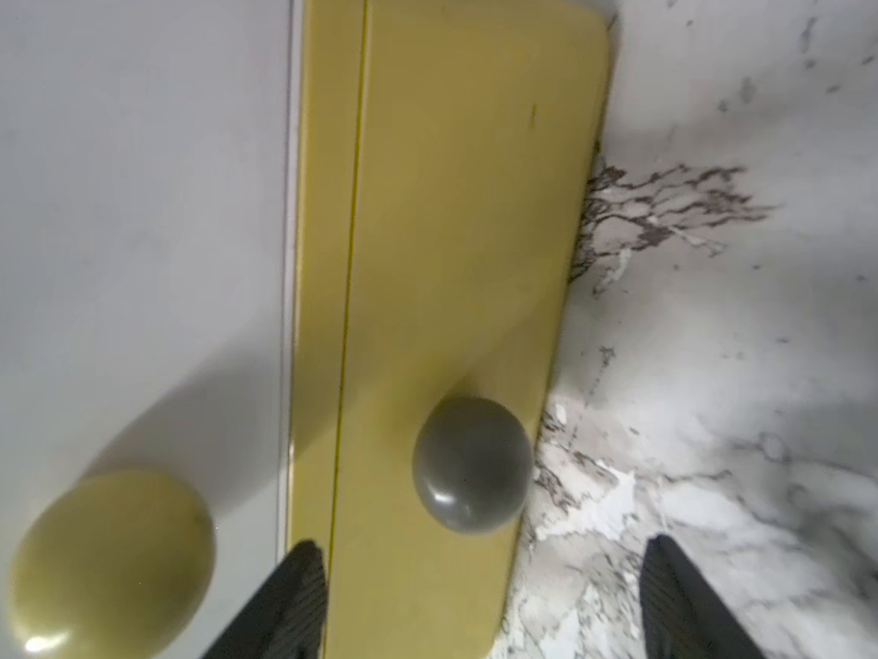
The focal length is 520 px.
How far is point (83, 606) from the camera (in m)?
0.07
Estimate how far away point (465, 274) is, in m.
0.12
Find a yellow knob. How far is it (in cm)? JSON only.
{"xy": [112, 564], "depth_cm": 7.7}
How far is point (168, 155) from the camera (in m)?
0.08
